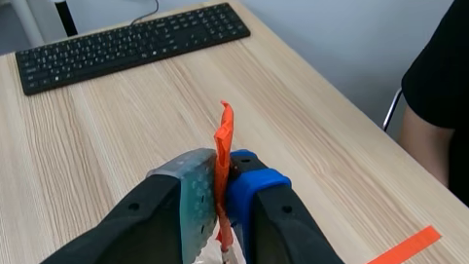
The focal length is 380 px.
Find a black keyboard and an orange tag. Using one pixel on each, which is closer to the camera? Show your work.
Black keyboard: at (79, 59), depth ≈ 67.9 cm
Orange tag: at (221, 211), depth ≈ 13.0 cm
Compare the depths: 13.0 < 67.9
Closer to the camera: orange tag
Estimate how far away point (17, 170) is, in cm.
53.3
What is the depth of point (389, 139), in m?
0.593
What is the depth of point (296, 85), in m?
0.674
